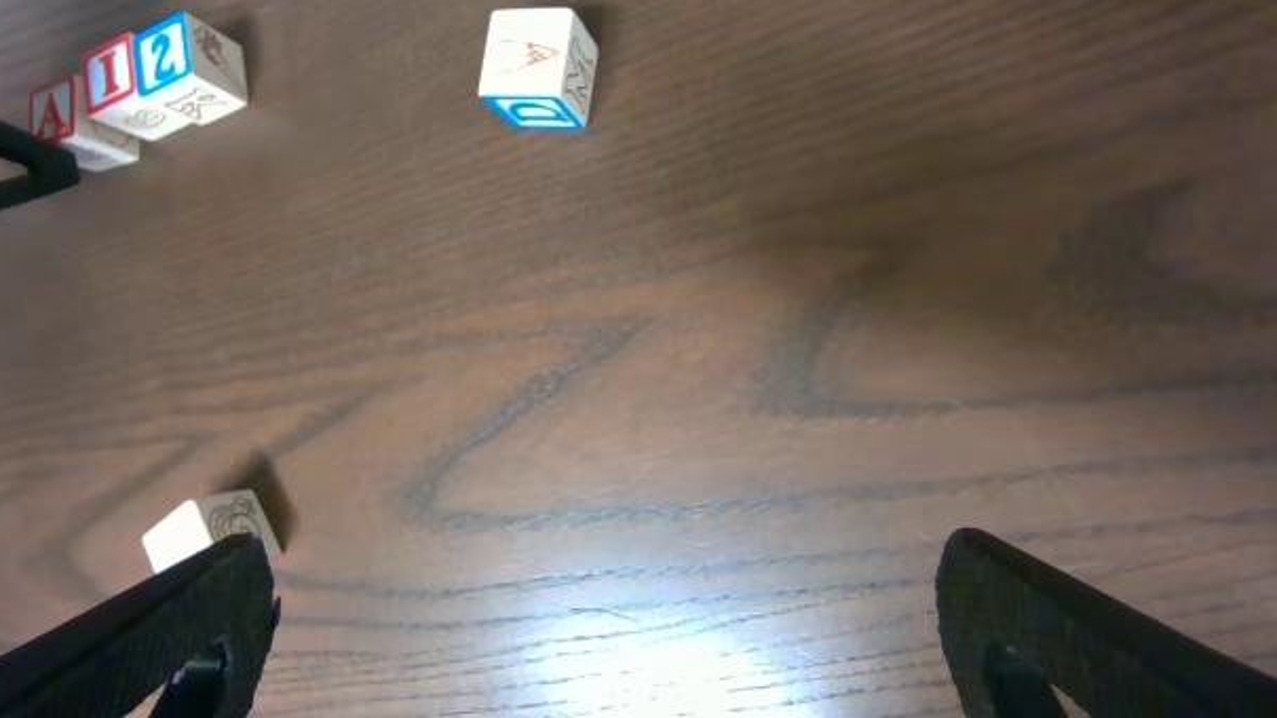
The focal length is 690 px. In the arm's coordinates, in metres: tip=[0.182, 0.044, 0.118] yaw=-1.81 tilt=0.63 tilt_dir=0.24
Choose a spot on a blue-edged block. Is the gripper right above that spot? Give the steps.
Blue-edged block: at (543, 115)
Where the gripper would land: (728, 492)
Gap right in the picture ~ -0.060 m
Gap up in the picture ~ 0.127 m
Picture right, in the arm's axes = (cos(yaw), sin(yaw)) = (cos(-1.81), sin(-1.81)) = (-0.237, -0.972)
Picture up, in the arm's axes = (-sin(yaw), cos(yaw)) = (0.972, -0.237)
Move = gap right * picture right + gap up * picture up = -0.060 * (-0.237, -0.972) + 0.127 * (0.972, -0.237) = (0.138, 0.028) m
New position = tip + move = (0.182, 0.044) + (0.138, 0.028) = (0.320, 0.072) m
Distance to move = sqrt(0.138**2 + 0.028**2) = 0.141 m
Lined up (within 0.02 m)? 0.141 >= 0.02, so no
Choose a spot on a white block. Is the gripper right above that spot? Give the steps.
White block: at (539, 72)
Where the gripper would land: (728, 492)
Gap right in the picture ~ -0.055 m
Gap up in the picture ~ 0.135 m
Picture right, in the arm's axes = (cos(yaw), sin(yaw)) = (cos(-1.81), sin(-1.81)) = (-0.237, -0.972)
Picture up, in the arm's axes = (-sin(yaw), cos(yaw)) = (0.972, -0.237)
Move = gap right * picture right + gap up * picture up = -0.055 * (-0.237, -0.972) + 0.135 * (0.972, -0.237) = (0.144, 0.021) m
New position = tip + move = (0.182, 0.044) + (0.144, 0.021) = (0.326, 0.065) m
Distance to move = sqrt(0.144**2 + 0.021**2) = 0.146 m
Lined up (within 0.02 m)? 0.146 >= 0.02, so no
